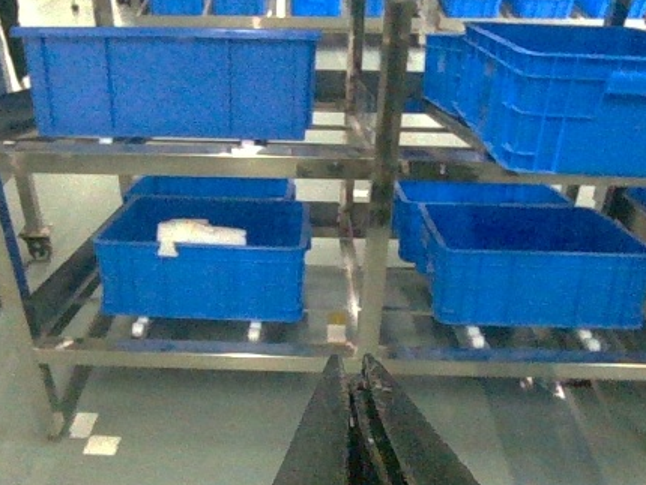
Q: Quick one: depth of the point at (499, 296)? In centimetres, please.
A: around 122.2 centimetres
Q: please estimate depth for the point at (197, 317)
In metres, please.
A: around 1.232 metres
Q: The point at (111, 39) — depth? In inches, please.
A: around 35.7 inches
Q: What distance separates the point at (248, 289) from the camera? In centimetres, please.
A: around 120.3 centimetres
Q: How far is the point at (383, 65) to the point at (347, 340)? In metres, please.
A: around 0.752 metres
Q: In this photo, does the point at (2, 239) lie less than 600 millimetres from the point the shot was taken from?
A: no
